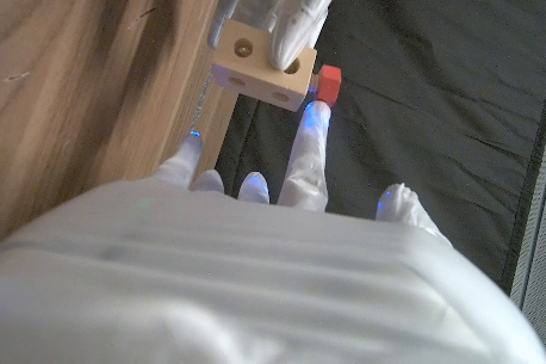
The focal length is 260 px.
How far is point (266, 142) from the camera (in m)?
0.661
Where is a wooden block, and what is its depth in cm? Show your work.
Location: (246, 73)
Endpoints: (216, 49), (309, 81)
Span in the image = sqrt((309 - 216)^2 + (81 - 49)^2) = 98 px
Real span ≈ 5.8 cm
Depth = focal length * real span / span in the image = 260 * 5.8 / 98 = 15.4 cm
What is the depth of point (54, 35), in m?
0.142
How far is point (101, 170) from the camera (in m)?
0.218
